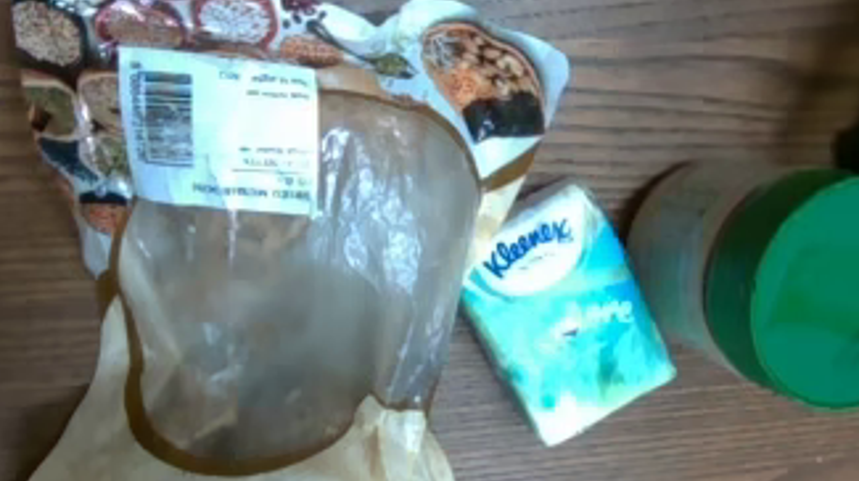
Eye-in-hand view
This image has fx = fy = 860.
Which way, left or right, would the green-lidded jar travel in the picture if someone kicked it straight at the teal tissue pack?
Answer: left
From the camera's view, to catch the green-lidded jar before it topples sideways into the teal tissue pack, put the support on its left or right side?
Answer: left
